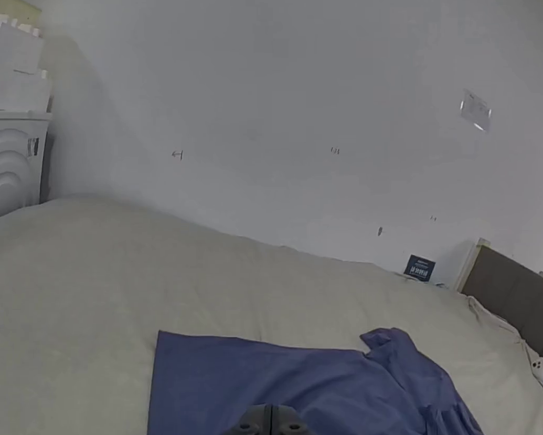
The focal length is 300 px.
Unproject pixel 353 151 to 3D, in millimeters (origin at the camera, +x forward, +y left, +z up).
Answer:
(1302, -365, 305)

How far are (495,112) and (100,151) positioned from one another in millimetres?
2005

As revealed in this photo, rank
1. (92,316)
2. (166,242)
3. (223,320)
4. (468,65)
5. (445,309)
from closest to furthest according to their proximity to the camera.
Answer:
1. (92,316)
2. (223,320)
3. (166,242)
4. (445,309)
5. (468,65)

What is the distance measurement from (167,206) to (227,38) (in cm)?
77.8

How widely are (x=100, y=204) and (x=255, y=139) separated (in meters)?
0.68

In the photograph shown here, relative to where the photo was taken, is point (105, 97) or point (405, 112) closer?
point (105, 97)

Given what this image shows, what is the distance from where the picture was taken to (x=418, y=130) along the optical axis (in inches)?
51.40

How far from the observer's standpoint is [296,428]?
0.256ft

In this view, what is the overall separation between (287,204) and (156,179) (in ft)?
1.93

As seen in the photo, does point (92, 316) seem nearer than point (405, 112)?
Yes

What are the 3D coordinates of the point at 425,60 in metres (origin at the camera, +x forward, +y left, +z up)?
(1.236, -0.736, 0.805)

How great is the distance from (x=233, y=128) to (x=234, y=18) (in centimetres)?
51.0

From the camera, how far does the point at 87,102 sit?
1146mm

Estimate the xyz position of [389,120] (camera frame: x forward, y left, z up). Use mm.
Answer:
(1287, -536, 466)

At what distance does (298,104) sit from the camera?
124.1cm

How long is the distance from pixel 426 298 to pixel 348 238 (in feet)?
1.50

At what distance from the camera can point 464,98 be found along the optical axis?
1.29 m

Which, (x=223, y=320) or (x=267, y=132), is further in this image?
(x=267, y=132)

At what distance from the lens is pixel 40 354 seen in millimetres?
315

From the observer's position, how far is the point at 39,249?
58.8 centimetres

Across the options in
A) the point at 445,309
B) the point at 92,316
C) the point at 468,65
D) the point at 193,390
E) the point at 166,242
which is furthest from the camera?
the point at 468,65

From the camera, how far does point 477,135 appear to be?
52.37 inches

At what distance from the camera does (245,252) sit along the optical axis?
3.356 feet
